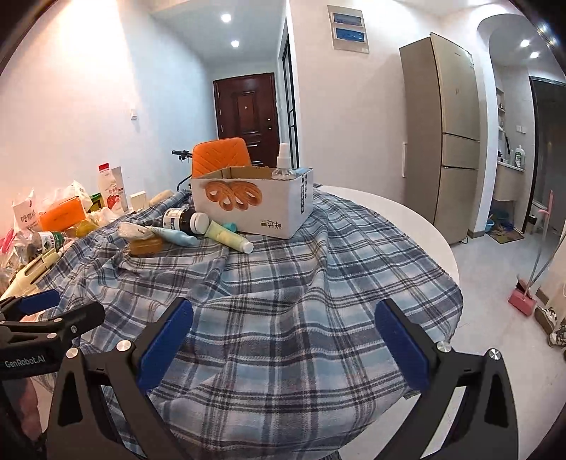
(1) What's nearer the camera in this picture, pixel (143, 188) or pixel (128, 229)? Answer in a sentence.
Solution: Between pixel (143, 188) and pixel (128, 229), the one more in the foreground is pixel (128, 229).
(2) What's nearer the camera in this picture, pixel (182, 398) or pixel (338, 139)? Answer in a sentence.
Solution: Between pixel (182, 398) and pixel (338, 139), the one more in the foreground is pixel (182, 398).
(3) What's nearer the camera in this picture, pixel (334, 137) or pixel (129, 136)? Answer in a sentence.
Solution: Between pixel (334, 137) and pixel (129, 136), the one more in the foreground is pixel (129, 136).
